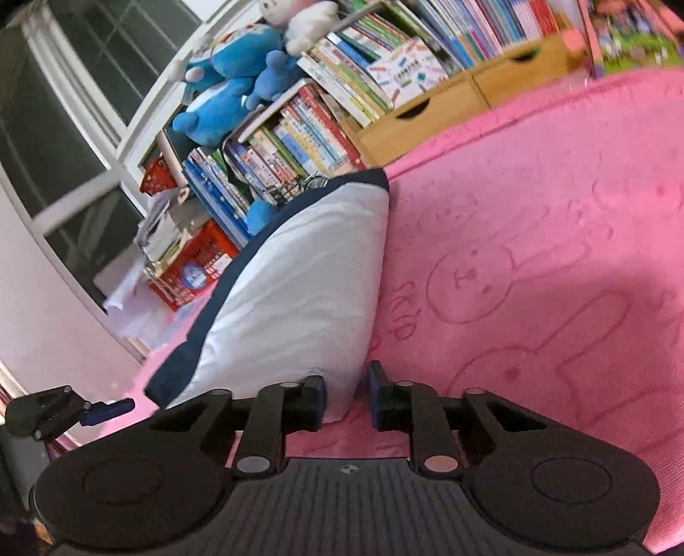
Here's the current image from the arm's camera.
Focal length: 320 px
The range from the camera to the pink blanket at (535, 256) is 15.9 centimetres.
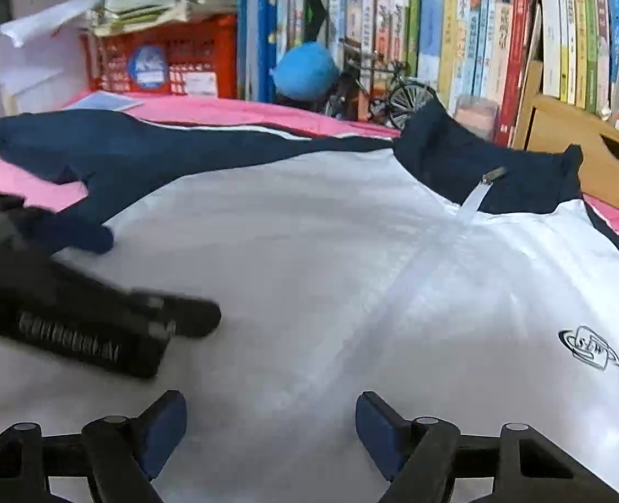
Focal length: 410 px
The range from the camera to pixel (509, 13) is 35.9 centimetres.
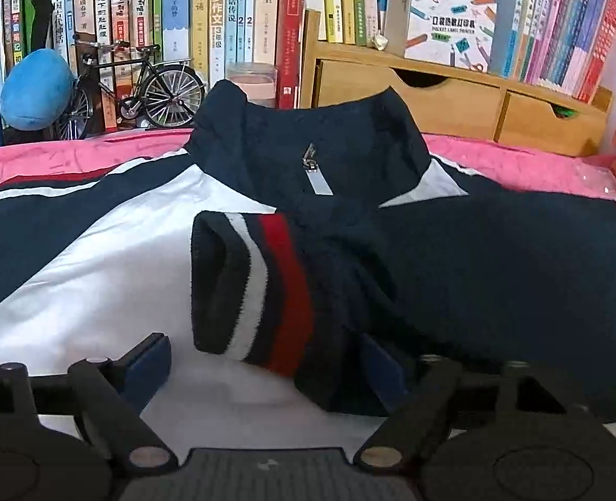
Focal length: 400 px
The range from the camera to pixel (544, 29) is 38.6 centimetres.
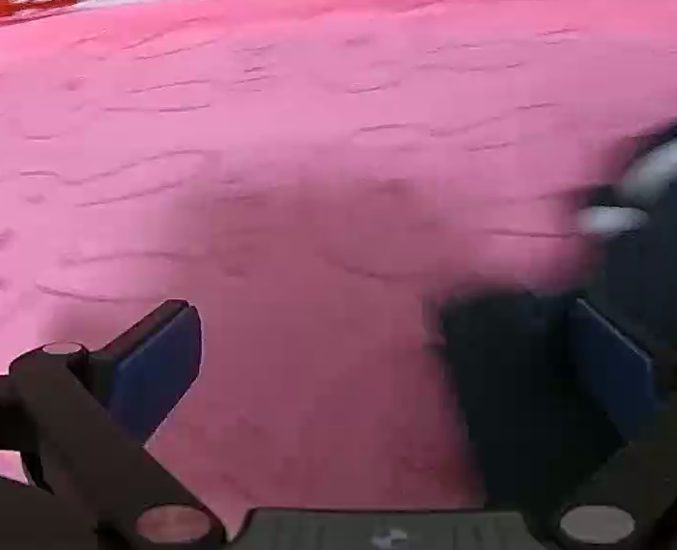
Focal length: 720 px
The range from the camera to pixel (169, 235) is 21.5 centimetres.
